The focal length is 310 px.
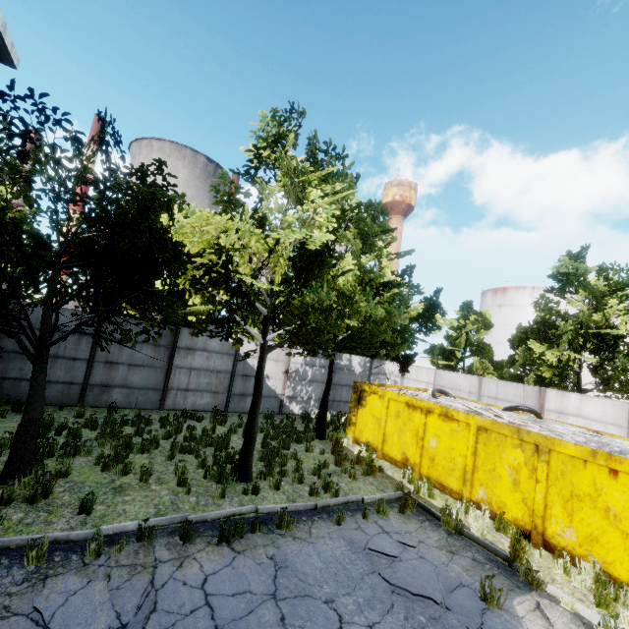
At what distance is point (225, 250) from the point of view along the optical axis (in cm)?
680

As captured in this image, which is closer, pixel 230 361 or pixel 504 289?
pixel 230 361

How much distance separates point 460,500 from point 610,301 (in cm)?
1270

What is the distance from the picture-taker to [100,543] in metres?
4.97

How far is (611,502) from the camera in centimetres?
657

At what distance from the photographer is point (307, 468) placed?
10.0 metres

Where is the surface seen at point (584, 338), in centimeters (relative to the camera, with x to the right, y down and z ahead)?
(1273, 114, 1484)

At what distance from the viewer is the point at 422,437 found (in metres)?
10.7

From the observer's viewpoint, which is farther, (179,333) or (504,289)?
(504,289)

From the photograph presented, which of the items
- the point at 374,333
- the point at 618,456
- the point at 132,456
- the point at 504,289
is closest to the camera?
the point at 618,456

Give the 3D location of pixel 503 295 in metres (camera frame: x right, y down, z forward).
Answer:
(27.92, -2.83, 46.41)

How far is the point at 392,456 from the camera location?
38.2 ft

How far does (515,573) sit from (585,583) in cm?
129

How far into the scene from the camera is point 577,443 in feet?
23.7

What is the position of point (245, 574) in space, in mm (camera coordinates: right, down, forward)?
(-1132, 4246, 5137)

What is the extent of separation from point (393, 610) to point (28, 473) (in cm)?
742

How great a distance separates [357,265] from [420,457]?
7.34 m

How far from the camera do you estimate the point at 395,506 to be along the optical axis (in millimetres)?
8422

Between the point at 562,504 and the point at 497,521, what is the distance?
1.55 m

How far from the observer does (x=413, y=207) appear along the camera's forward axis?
227ft

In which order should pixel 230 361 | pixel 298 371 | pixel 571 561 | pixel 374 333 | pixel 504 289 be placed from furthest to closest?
pixel 504 289, pixel 298 371, pixel 230 361, pixel 374 333, pixel 571 561

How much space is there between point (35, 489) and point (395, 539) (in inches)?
291

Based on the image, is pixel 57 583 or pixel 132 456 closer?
pixel 57 583
